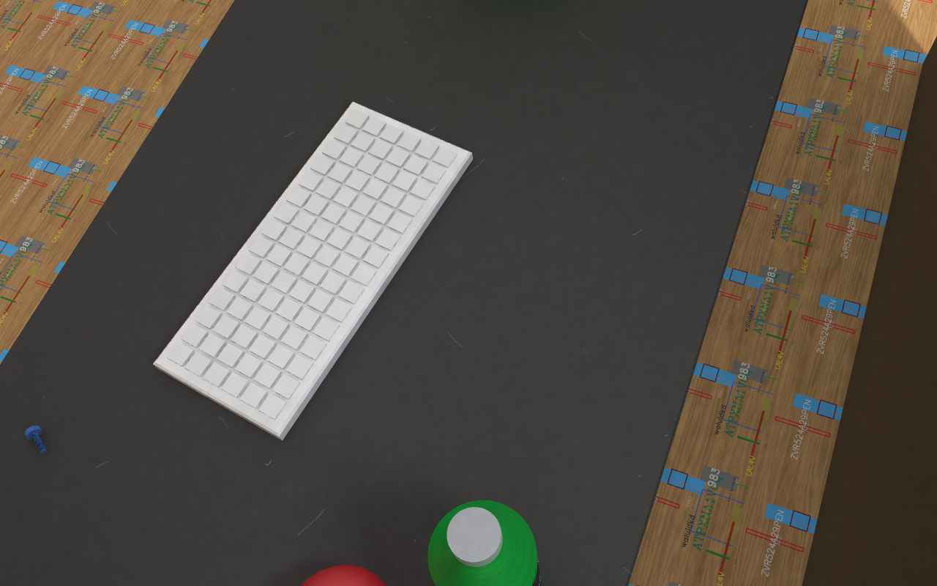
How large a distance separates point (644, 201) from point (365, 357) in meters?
0.275

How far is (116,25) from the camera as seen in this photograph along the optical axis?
1920mm

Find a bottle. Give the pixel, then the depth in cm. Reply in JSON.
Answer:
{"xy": [483, 548], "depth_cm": 50.4}

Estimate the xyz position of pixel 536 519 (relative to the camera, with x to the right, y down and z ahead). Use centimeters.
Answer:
(5.1, 16.8, 68.9)

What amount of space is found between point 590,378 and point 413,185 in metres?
0.232

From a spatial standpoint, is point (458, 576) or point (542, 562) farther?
point (542, 562)

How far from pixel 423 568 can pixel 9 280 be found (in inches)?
50.26

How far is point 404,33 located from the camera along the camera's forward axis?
0.918 meters

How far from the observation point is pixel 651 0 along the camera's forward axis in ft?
2.976

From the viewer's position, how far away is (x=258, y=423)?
73.1 cm

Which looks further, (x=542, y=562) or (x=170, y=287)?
(x=170, y=287)

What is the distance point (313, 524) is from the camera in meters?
0.703

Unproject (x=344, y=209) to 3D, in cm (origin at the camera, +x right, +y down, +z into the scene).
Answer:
(-10.8, -7.3, 81.0)

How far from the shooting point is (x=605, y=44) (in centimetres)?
88.8

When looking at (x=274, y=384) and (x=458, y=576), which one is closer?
(x=458, y=576)

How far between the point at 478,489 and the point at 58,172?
1.370 meters

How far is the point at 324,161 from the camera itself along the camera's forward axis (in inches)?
32.86

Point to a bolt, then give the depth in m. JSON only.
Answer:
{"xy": [34, 435], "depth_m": 0.749}

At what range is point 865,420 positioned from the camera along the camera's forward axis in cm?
122.0
